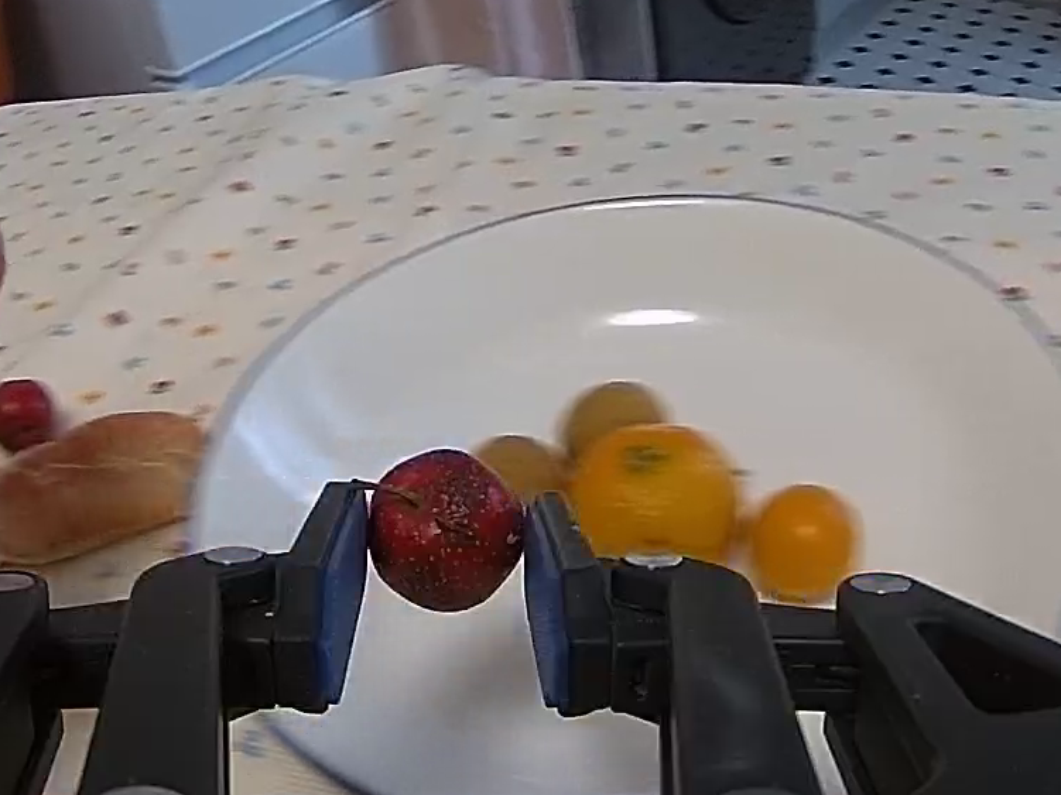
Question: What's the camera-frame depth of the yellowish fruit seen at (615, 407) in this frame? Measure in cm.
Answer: The depth is 25.4 cm.

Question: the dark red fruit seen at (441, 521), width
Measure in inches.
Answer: I'd estimate 0.8 in.

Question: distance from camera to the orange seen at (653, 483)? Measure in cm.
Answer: Roughly 21.8 cm from the viewpoint.

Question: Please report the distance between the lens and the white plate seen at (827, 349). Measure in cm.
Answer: Its depth is about 27.5 cm.

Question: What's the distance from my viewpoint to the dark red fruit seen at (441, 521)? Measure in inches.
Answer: It's 5.3 in away.

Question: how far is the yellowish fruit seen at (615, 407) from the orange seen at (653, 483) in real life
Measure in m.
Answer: Around 0.039 m, point to point.

